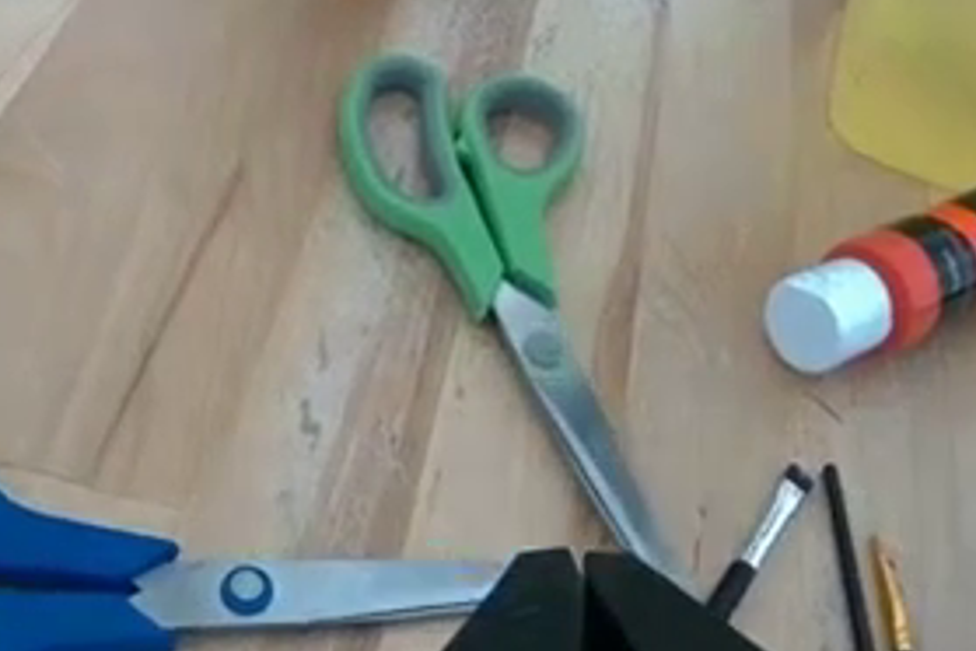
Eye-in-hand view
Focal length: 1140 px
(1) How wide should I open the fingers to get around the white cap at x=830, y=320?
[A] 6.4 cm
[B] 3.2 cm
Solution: [B] 3.2 cm
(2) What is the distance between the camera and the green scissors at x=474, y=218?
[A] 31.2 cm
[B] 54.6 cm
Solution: [A] 31.2 cm
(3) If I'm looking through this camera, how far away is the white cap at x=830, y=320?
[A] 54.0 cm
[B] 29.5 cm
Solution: [B] 29.5 cm
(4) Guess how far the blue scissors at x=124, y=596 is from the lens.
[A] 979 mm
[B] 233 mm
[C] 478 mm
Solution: [B] 233 mm
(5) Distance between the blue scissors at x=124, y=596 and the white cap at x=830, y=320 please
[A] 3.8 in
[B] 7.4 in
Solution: [B] 7.4 in
